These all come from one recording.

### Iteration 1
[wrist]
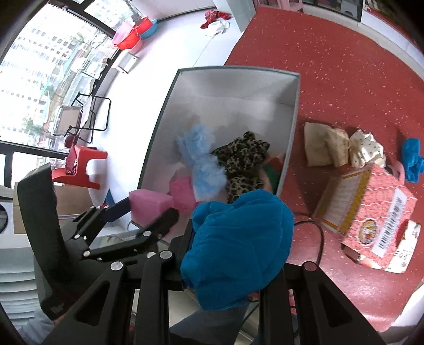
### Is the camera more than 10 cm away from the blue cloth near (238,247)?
no

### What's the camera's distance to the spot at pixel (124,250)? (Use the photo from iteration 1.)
~10.7 cm

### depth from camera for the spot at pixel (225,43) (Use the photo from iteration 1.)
~93.8 cm


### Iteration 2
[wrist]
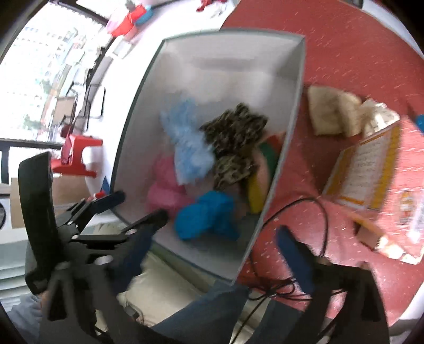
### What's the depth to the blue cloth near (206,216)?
~17.4 cm

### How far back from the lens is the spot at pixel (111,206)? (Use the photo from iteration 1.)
~16.5 cm

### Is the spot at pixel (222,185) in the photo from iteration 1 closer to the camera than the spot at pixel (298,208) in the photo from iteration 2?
no


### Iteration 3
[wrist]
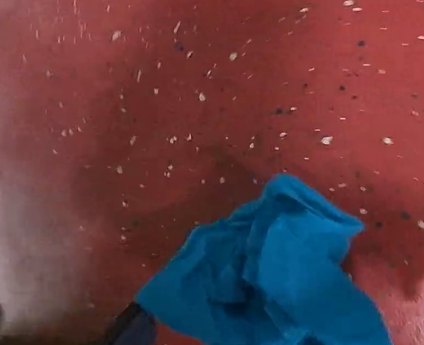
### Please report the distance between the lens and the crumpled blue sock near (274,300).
~8.9 cm

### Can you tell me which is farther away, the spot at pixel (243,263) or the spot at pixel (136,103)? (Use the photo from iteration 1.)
the spot at pixel (136,103)

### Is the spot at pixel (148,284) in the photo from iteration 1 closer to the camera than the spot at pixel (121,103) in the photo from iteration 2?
yes

